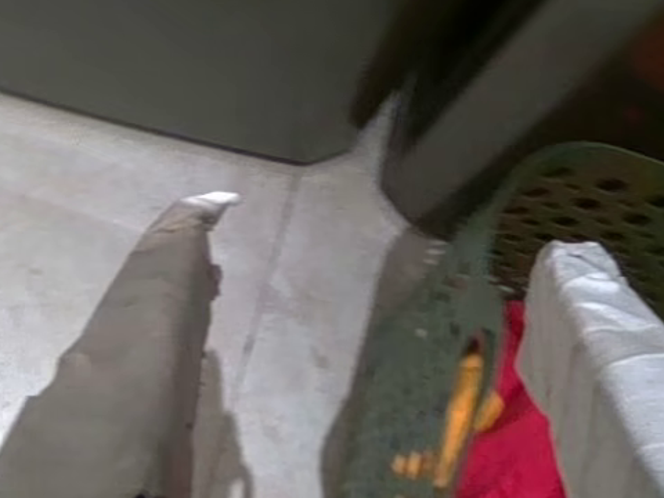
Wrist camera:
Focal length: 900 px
### So how far away from us is the spot at pixel (7, 310) in this picture? I need it in inches.
29

### So how far away from us is the spot at pixel (267, 325) in this picture? I need it in inches.
31

### So how far away from us is the spot at pixel (112, 107) in this picture? I need it in inches.
30

